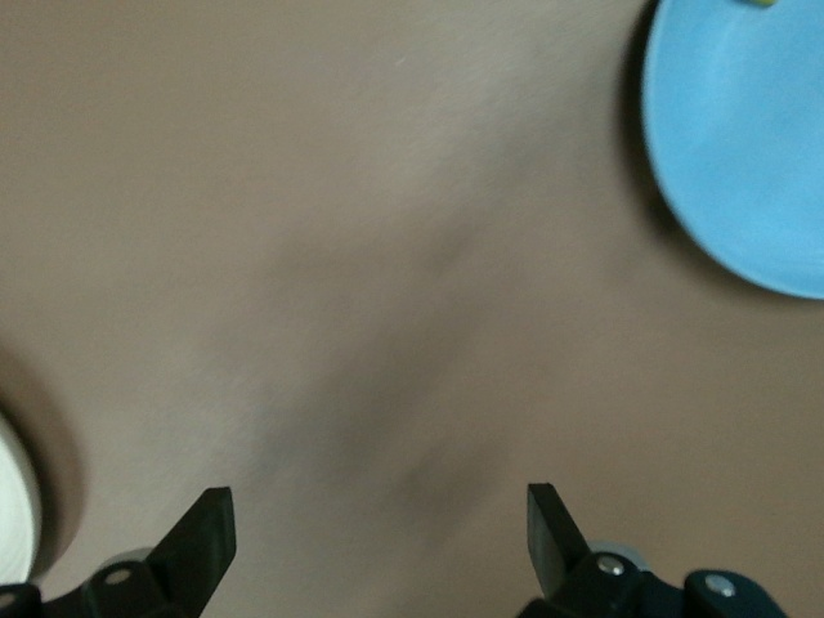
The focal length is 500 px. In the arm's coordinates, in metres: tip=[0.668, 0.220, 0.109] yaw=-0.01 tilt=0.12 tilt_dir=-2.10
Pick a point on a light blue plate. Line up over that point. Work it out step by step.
Light blue plate: pixel (734, 70)
Spot straight below the gripper: (405, 375)
Offset right in the picture ≈ 0.156 m
Offset up in the picture ≈ 0.152 m
Picture right, in the arm's axes = (cos(yaw), sin(yaw)) = (cos(-0.01), sin(-0.01)) = (1.000, -0.010)
Picture up, in the arm's axes = (-sin(yaw), cos(yaw)) = (0.010, 1.000)
Move = offset right * picture right + offset up * picture up = 0.156 * (1.000, -0.010) + 0.152 * (0.010, 1.000) = (0.158, 0.150) m
Goal = tip + move = (0.668, 0.220) + (0.158, 0.150) = (0.826, 0.370) m
Length of the move = sqrt(0.158^2 + 0.150^2) = 0.218 m
Lined up before the move (within 0.02 m)? 0.218 >= 0.02, so no
